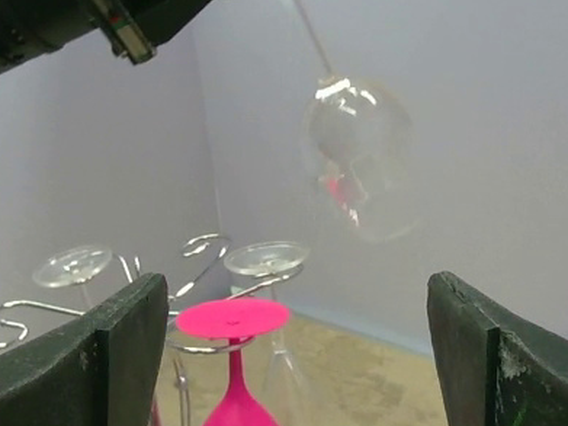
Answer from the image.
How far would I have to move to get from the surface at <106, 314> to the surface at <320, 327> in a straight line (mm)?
909 mm
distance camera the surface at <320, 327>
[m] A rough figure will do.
1.00 m
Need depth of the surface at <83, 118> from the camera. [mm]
901 mm
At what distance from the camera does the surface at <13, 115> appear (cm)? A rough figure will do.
82 cm
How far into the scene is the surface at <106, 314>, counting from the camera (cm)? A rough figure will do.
11 cm
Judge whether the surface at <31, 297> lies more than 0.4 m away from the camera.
yes
